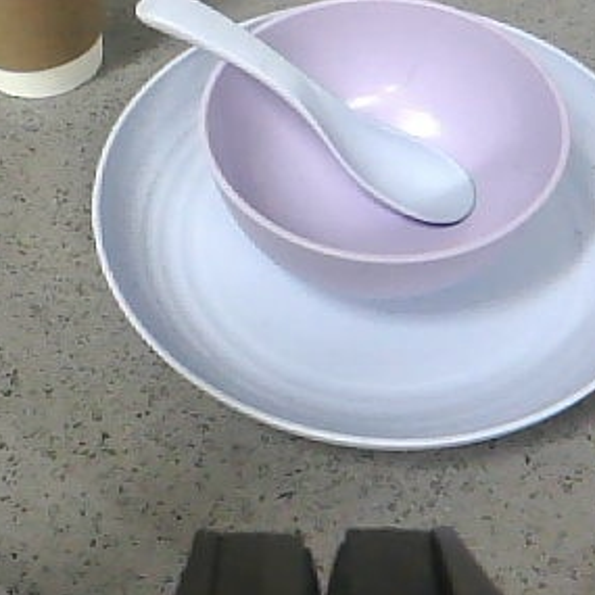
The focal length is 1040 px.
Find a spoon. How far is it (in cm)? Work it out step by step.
Pixel: (403, 172)
Edge pixels: (139, 5), (469, 213)
Apparent size = √((469 - 139)² + (213 - 5)²) = 390 px
Real size ≈ 14.8 cm
Depth = focal length · real size / apparent size = 1040 · 14.8 / 390 = 39.5 cm
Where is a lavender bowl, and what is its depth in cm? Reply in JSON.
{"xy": [418, 63], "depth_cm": 42.5}
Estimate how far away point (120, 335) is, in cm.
39.4
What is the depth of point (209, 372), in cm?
36.5
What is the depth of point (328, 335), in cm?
38.7
